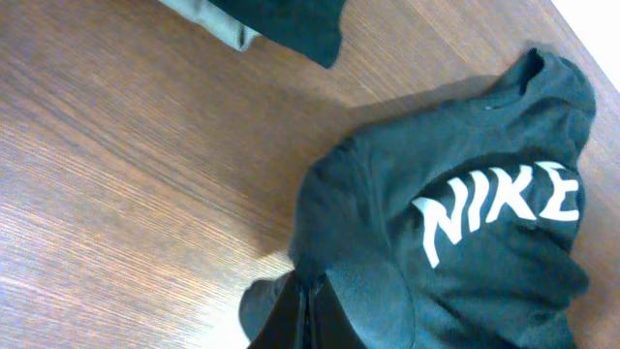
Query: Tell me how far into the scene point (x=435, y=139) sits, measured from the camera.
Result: 33.2 cm.
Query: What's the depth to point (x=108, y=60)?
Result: 22.6 cm.
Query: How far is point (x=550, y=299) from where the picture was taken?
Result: 39.6 cm.
